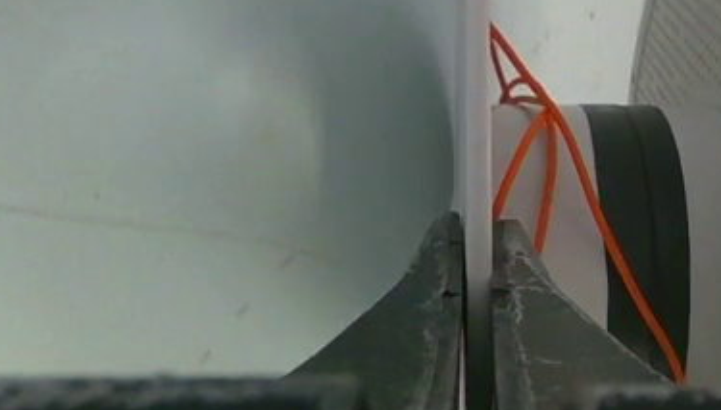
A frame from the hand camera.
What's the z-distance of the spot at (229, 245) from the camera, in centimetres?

22.6 centimetres

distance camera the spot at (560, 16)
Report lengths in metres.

0.356 metres

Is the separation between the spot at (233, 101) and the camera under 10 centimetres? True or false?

false

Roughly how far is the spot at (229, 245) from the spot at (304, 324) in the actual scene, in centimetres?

4.2 centimetres

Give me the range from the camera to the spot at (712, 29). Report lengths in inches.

7.3 inches

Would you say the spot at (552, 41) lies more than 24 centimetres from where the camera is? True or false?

true

